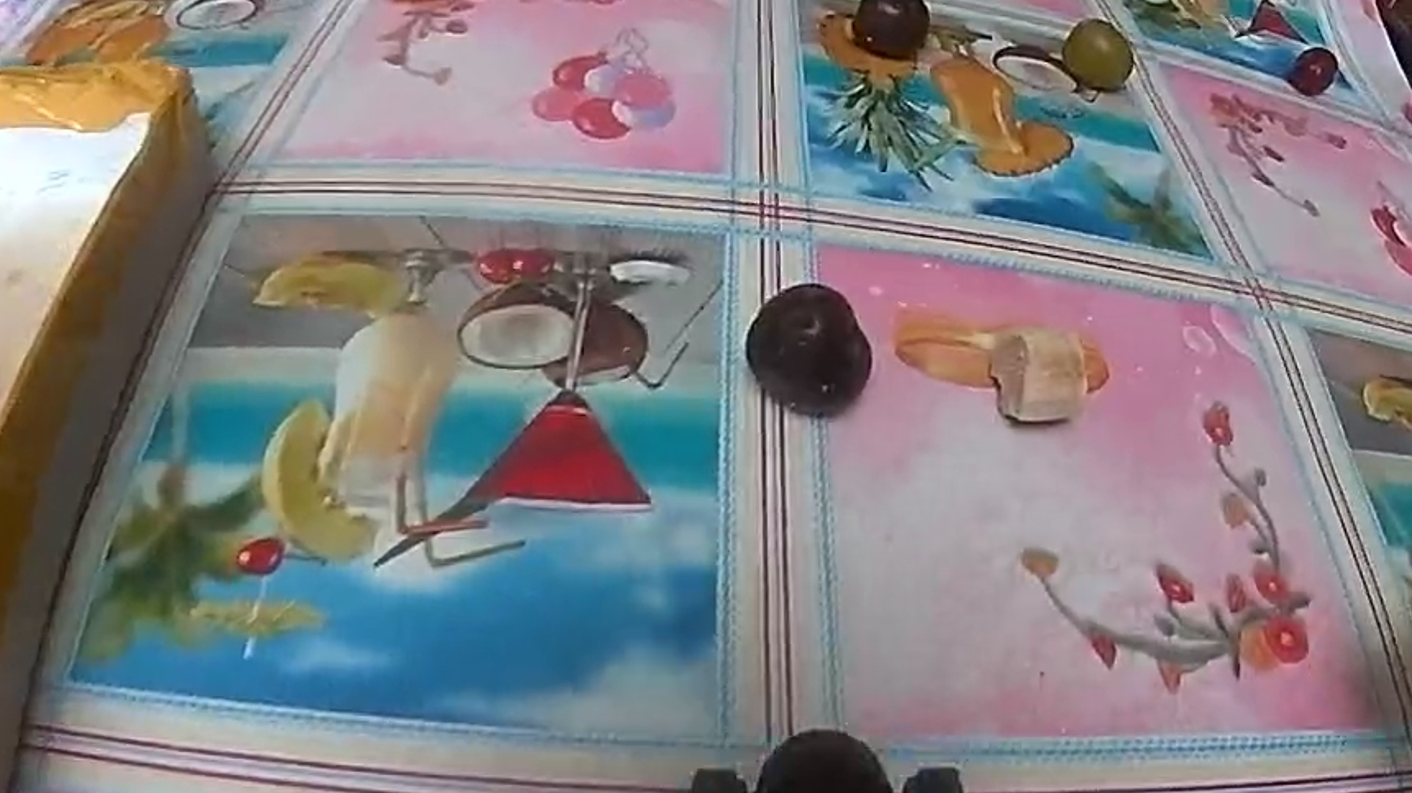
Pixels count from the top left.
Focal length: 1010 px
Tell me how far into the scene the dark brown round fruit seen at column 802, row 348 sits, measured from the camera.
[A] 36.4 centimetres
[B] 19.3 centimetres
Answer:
[B] 19.3 centimetres
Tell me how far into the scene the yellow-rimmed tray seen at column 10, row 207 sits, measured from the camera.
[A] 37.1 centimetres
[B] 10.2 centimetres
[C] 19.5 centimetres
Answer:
[C] 19.5 centimetres
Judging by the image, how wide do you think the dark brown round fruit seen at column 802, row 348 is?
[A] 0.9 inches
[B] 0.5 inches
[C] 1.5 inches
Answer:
[A] 0.9 inches
